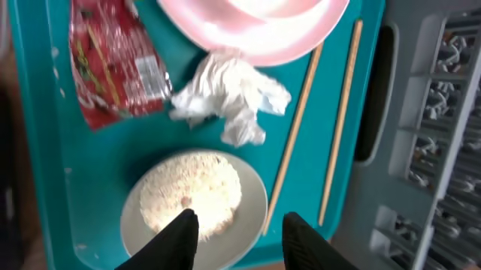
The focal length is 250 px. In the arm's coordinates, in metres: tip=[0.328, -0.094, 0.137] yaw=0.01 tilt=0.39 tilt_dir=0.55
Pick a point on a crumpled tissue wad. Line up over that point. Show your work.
Crumpled tissue wad: at (228, 101)
Going straight down, the gripper lands at: (188, 133)
Gap right in the picture ≈ 0.020 m
Gap up in the picture ≈ 0.037 m
Picture right, in the arm's axes = (cos(yaw), sin(yaw)) = (cos(0.01), sin(0.01)) = (1.000, 0.010)
Picture up, in the arm's axes = (-sin(yaw), cos(yaw)) = (-0.010, 1.000)
Move = gap right × picture right + gap up × picture up = 0.020 × (1.000, 0.010) + 0.037 × (-0.010, 1.000) = (0.020, 0.037) m
Goal = tip + move = (0.328, -0.094) + (0.020, 0.037) = (0.348, -0.057) m
Length of the move = √(0.020² + 0.037²) = 0.042 m
Lined up before moving (within 0.02 m)? 0.042 ≥ 0.02, so no
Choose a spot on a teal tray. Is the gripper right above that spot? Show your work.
Teal tray: at (45, 165)
Going straight down, the gripper lands at: (188, 133)
Gap right in the picture ≈ -0.111 m
Gap up in the picture ≈ -0.014 m
Picture right, in the arm's axes = (cos(yaw), sin(yaw)) = (cos(0.01), sin(0.01)) = (1.000, 0.010)
Picture up, in the arm's axes = (-sin(yaw), cos(yaw)) = (-0.010, 1.000)
Move = gap right × picture right + gap up × picture up = -0.111 × (1.000, 0.010) + (-0.014) × (-0.010, 1.000) = (-0.111, -0.015) m
Goal = tip + move = (0.328, -0.094) + (-0.111, -0.015) = (0.217, -0.109) m
Length of the move = √((-0.111)² + (-0.015)²) = 0.112 m
Lined up (within 0.02 m)? 0.112 ≥ 0.02, so no
